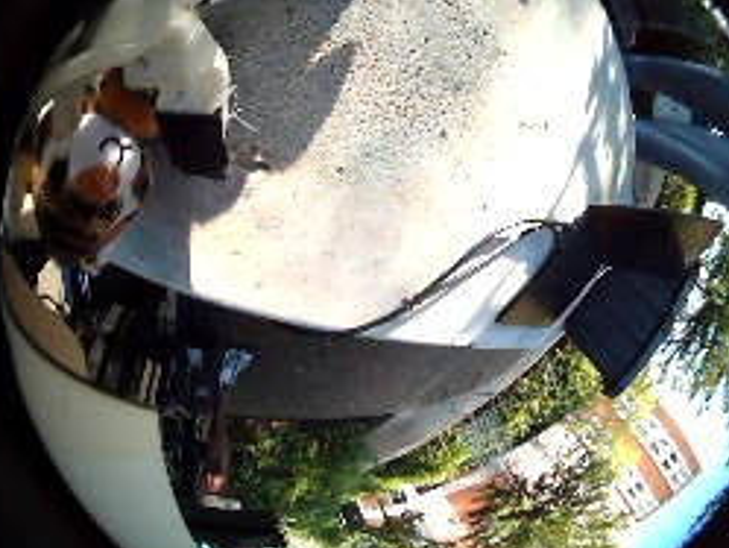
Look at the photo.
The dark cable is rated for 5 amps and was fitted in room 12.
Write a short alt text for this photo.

A tilted fisheye view of a pale, sunlit surface with a patterned brown, black and white object on one side and greenery and a building beyond.

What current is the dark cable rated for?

5 amps

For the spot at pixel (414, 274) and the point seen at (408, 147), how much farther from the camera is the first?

About 7.7 centimeters.

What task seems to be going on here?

The task isn't clear, but the camera may be approaching the patterned object on the pale surface.

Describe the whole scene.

A strongly curved wide-angle view shows a pale surface in bright sun with patches of shadow. A white, brown and black patterned object is on the left, and a dark angular object with a cable near it is on the right. Green plants and a building with rows of windows appear towards the bottom, under a patch of blue sky.

